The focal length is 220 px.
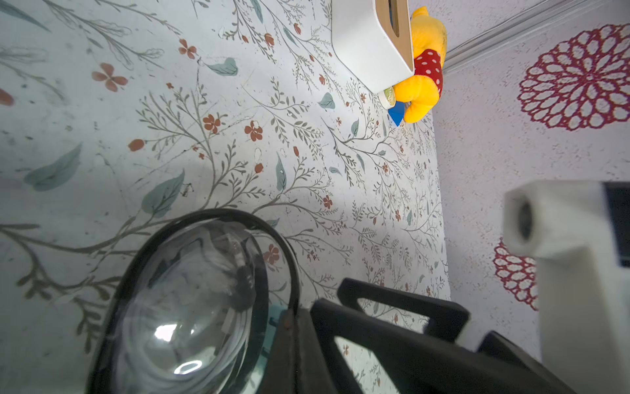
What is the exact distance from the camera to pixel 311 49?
252 millimetres

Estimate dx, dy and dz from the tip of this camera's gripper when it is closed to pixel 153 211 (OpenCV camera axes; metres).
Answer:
(-0.082, -0.042, 0.028)

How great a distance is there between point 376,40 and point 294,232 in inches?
9.57

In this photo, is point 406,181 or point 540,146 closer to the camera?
point 406,181

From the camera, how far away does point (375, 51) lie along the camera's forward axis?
0.927ft

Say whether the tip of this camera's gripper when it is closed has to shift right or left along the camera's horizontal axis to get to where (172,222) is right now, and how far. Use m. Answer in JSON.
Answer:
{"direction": "left", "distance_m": 0.075}

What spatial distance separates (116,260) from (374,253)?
25.9 centimetres

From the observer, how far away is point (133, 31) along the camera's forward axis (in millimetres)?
129

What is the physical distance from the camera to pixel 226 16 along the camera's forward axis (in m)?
0.18

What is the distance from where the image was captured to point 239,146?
0.549 feet

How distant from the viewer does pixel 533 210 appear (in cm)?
9.4

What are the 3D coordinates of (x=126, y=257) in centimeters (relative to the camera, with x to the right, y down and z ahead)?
(-8.8, 3.0, 11.2)

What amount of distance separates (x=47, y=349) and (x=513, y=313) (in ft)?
2.37

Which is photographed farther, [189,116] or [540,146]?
[540,146]

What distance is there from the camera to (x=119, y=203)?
11.4cm

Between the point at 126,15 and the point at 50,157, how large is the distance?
8.8cm

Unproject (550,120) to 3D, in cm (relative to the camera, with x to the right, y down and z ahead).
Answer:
(56.0, -15.5, 49.1)

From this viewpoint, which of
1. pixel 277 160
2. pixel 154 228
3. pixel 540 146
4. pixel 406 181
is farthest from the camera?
pixel 540 146

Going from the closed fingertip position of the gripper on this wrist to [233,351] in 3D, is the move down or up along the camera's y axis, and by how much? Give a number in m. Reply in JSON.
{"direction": "down", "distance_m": 0.039}

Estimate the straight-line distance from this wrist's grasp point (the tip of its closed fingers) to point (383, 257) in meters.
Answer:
0.23

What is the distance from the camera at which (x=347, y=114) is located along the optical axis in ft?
0.95

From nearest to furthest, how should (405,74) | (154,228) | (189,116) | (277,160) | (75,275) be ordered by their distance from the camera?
(75,275), (154,228), (189,116), (277,160), (405,74)

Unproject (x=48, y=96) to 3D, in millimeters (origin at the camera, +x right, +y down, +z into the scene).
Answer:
(-117, -43, 102)

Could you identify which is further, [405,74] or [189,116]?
[405,74]

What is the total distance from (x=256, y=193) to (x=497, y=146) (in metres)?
0.66

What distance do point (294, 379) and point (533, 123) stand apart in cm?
73.4

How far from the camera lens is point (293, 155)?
206 mm
